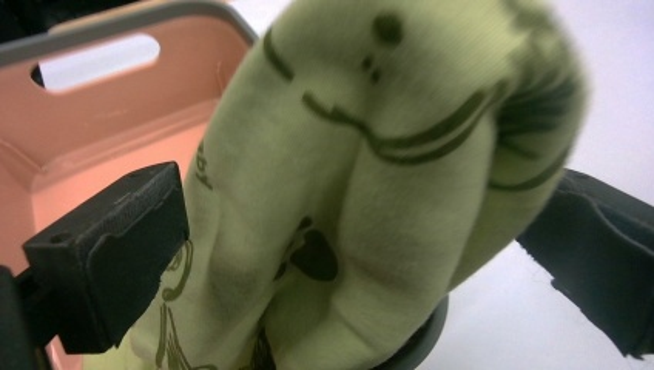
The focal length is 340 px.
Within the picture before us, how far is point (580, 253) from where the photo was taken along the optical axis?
0.224 feet

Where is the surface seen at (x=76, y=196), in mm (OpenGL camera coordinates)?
(-184, -8, -243)

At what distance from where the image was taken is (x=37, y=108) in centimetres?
23.3

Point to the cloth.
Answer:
(370, 168)

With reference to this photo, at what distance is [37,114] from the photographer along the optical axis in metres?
0.235

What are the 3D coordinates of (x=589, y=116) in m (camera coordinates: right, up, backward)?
(0.237, 0.062, -0.299)

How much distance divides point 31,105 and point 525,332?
1.162ft

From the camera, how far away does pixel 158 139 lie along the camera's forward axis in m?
0.275

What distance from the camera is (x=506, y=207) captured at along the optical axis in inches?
2.87

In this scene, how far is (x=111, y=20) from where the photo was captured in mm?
226

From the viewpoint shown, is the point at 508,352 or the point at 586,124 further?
the point at 586,124

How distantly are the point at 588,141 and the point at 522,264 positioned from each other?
0.143m

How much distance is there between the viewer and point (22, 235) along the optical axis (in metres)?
0.218

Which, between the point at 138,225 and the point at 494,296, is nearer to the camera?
the point at 138,225

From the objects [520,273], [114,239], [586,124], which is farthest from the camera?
[586,124]

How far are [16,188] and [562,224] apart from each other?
1.023ft

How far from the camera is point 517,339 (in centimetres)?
19.6
